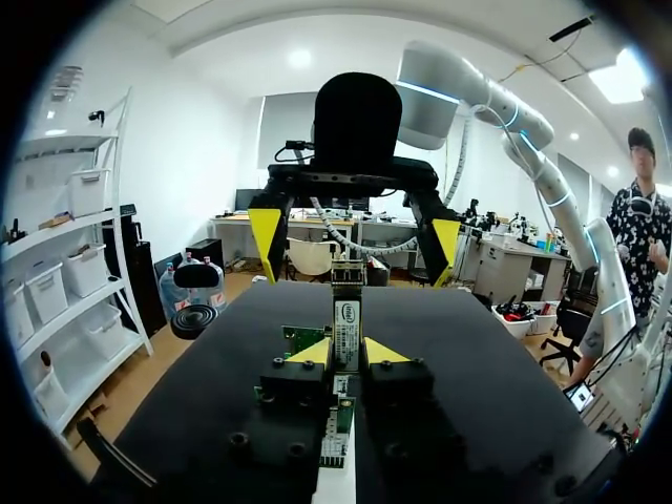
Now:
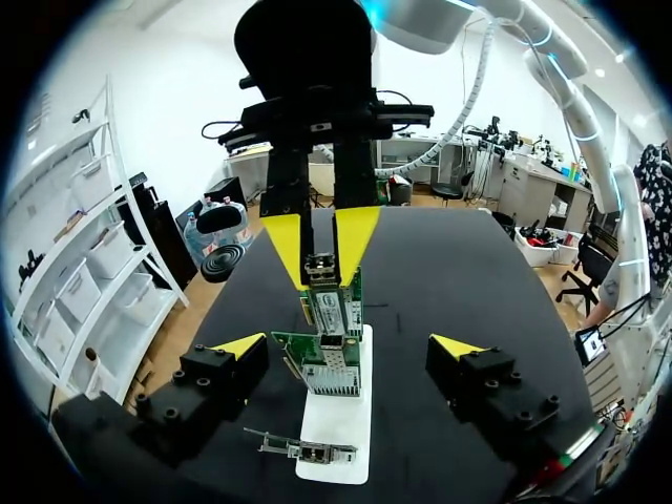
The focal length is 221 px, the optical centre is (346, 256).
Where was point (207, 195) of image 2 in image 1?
[188, 250]
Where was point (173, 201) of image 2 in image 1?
[155, 245]
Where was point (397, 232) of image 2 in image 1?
[378, 310]
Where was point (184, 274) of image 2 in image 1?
[152, 322]
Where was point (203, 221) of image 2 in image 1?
[180, 273]
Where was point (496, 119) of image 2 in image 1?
[474, 201]
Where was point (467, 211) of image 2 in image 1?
[446, 290]
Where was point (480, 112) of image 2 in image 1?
[459, 199]
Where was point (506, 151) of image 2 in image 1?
[483, 233]
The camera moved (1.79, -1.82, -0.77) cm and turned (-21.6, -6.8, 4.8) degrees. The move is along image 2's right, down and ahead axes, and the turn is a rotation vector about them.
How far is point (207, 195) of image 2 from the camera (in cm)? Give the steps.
Match in image 1: (188, 250)
Lens distortion: too large to triangulate
Depth by eye ≈ 196.9 cm
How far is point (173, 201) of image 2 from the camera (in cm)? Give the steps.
Match in image 1: (155, 245)
Lens distortion: too large to triangulate
Depth by eye ≈ 166.3 cm
